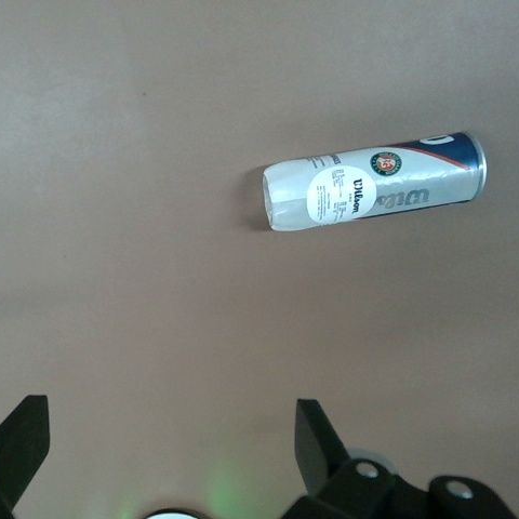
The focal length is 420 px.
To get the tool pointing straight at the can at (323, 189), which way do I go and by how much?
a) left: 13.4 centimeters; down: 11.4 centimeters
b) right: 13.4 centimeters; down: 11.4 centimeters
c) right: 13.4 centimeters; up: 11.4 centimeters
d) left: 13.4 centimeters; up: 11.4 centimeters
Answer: c
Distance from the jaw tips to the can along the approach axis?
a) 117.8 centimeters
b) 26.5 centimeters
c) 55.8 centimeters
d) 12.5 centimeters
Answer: b
